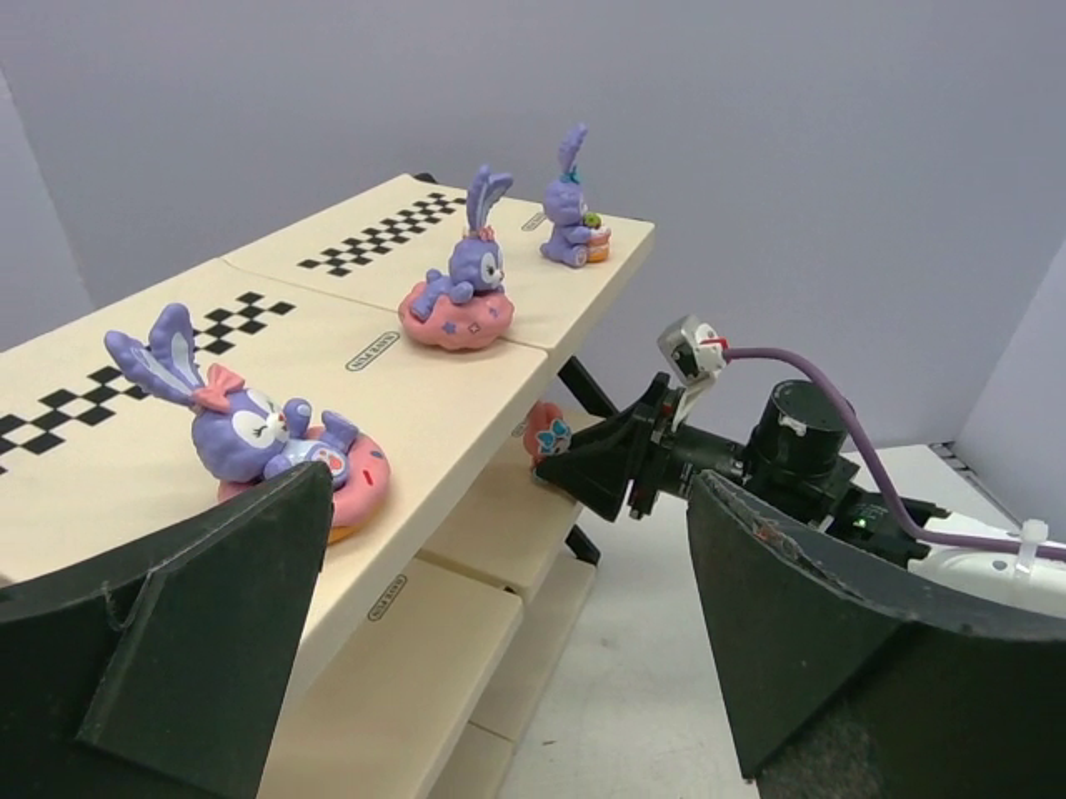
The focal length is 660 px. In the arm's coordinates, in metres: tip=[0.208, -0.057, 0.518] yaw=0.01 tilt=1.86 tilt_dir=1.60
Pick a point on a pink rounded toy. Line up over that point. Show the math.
Pink rounded toy: pixel (357, 500)
Where the gripper would land: (497, 665)
Offset right in the image ≈ -0.051 m
Offset up in the image ≈ 0.048 m
Image right, in the arm's axes = (cos(yaw), sin(yaw)) = (cos(0.01), sin(0.01)) = (1.000, 0.010)
Image up, in the arm's axes = (-sin(yaw), cos(yaw)) = (-0.010, 1.000)
Move = offset right · image right + offset up · image up = -0.051 · (1.000, 0.010) + 0.048 · (-0.010, 1.000) = (-0.051, 0.047) m
Target = tip + move = (0.208, -0.057) + (-0.051, 0.047) = (0.157, -0.010) m
Distance to move = √((-0.051)² + 0.047²) = 0.069 m
Lined up to begin with (within 0.02 m)? 0.069 ≥ 0.02, so no
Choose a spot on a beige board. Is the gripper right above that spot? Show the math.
Beige board: pixel (405, 225)
Where the gripper would land: (497, 665)
Offset right in the image ≈ -0.088 m
Offset up in the image ≈ 0.347 m
Image right, in the arm's axes = (cos(yaw), sin(yaw)) = (cos(0.01), sin(0.01)) = (1.000, 0.010)
Image up, in the arm's axes = (-sin(yaw), cos(yaw)) = (-0.010, 1.000)
Move = offset right · image right + offset up · image up = -0.088 · (1.000, 0.010) + 0.347 · (-0.010, 1.000) = (-0.091, 0.346) m
Target = tip + move = (0.208, -0.057) + (-0.091, 0.346) = (0.117, 0.289) m
Distance to move = √((-0.091)² + 0.346²) = 0.358 m
Lined up (within 0.02 m)? 0.358 ≥ 0.02, so no
